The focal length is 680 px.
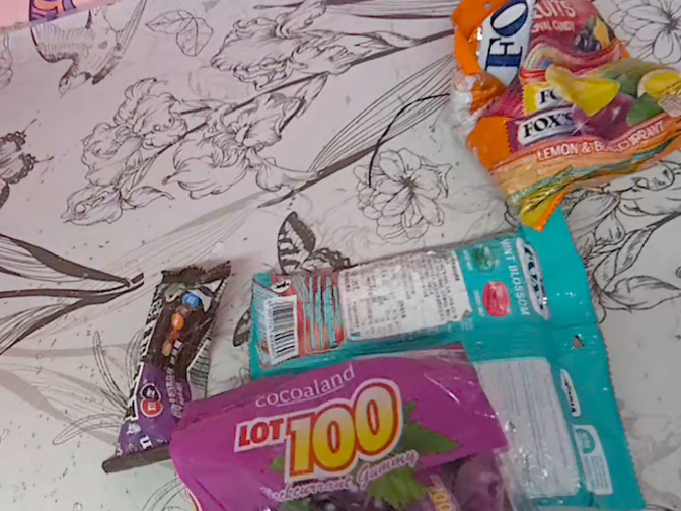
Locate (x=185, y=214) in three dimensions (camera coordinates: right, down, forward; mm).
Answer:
(-105, -26, 454)

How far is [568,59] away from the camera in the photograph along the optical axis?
42.8 centimetres

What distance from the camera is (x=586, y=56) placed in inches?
17.38

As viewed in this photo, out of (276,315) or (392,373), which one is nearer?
(392,373)

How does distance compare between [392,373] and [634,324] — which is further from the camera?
[634,324]

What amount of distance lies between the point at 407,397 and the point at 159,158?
0.287m

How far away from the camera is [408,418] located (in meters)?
0.266

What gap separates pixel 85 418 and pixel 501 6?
1.077ft

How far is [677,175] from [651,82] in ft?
0.159

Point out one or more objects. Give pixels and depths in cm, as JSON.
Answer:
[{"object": "brown bar", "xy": [165, 363], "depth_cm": 36.6}, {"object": "teal packet", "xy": [450, 320], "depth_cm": 35.7}, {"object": "orange packet", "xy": [566, 77], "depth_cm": 40.7}]

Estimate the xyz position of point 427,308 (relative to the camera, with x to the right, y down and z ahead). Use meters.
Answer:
(0.038, 0.026, 0.362)

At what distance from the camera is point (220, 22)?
1.816 feet

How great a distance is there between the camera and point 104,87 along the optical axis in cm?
53.1

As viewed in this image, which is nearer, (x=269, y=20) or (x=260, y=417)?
(x=260, y=417)

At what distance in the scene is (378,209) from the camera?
0.442 m

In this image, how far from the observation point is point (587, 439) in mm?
344

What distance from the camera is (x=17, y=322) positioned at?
42.0cm

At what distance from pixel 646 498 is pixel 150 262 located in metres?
0.286
